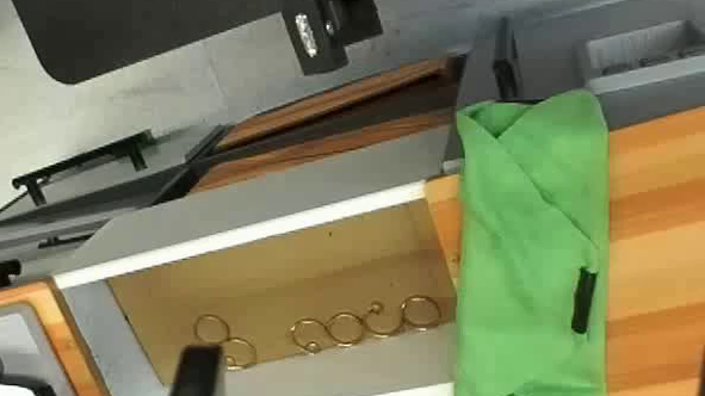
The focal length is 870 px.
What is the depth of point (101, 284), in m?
0.829
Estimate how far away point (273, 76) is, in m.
1.237
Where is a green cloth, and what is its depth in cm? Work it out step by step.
Location: (538, 144)
Endpoints: (462, 259), (607, 260)
Size in the image = sqrt((607 - 462)^2 + (260 - 259)^2) = 145 px
Physical size ≈ 10.0 cm
Distance from the camera = focal length * physical size / size in the image = 870 * 10.0 / 145 = 60.0 cm
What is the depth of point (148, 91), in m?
1.292
